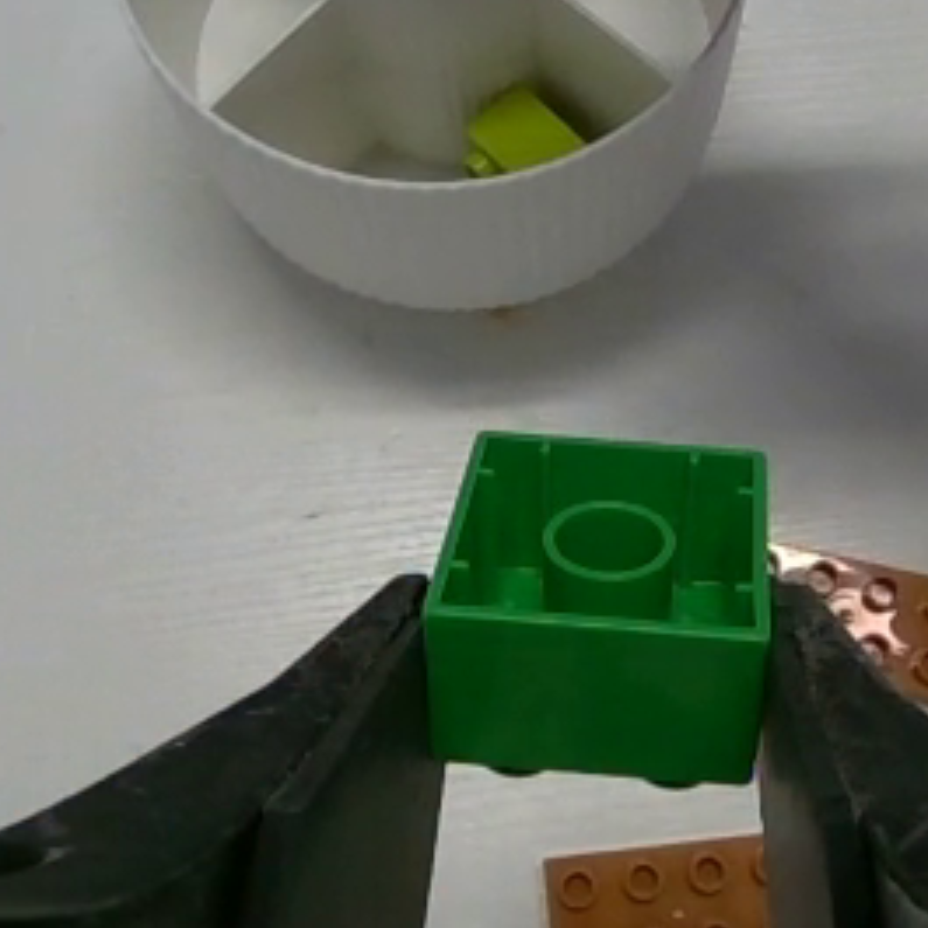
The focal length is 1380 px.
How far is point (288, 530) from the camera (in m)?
0.366
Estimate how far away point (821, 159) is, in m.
0.407
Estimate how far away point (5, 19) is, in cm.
40.5
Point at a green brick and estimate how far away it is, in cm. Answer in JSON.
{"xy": [604, 586], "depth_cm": 13.4}
